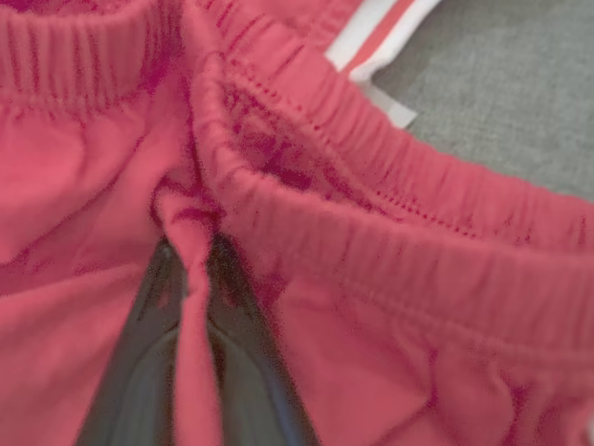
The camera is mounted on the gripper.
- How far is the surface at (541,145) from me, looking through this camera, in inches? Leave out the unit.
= 5.1
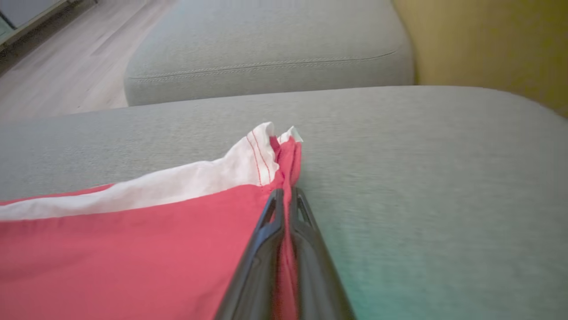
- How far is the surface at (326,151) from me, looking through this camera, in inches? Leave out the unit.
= 7.8
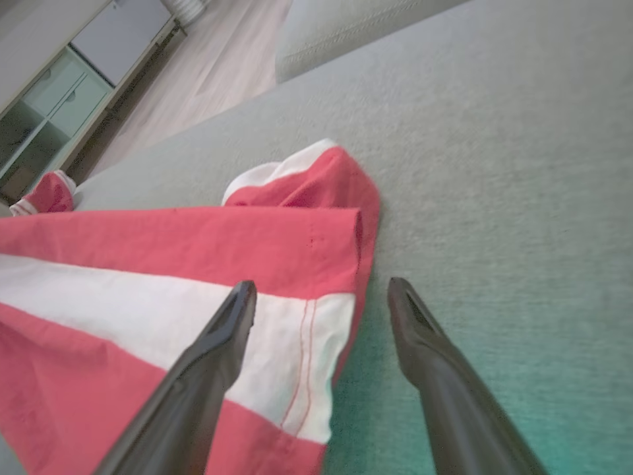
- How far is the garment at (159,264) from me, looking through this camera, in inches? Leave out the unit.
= 6.8
